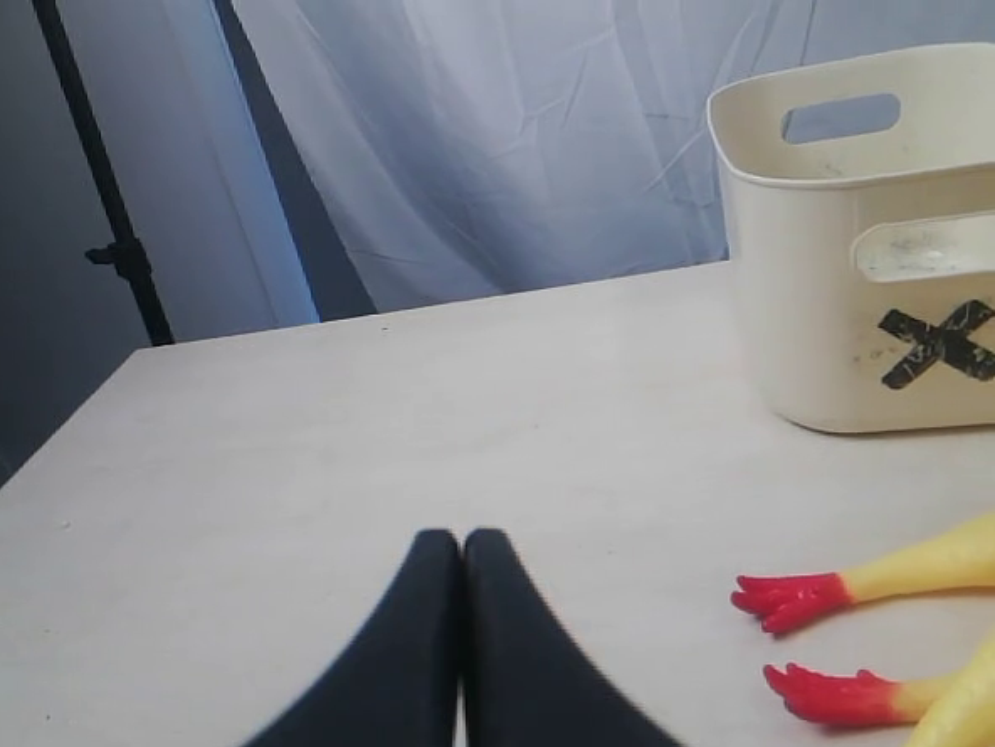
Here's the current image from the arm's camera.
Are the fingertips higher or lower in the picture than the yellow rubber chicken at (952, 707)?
Higher
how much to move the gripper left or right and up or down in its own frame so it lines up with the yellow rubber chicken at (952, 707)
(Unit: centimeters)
Right: 15.2 cm, down: 11.7 cm
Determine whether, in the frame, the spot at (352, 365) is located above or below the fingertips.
Above
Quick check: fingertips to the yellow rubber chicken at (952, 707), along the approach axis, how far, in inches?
4.1 in
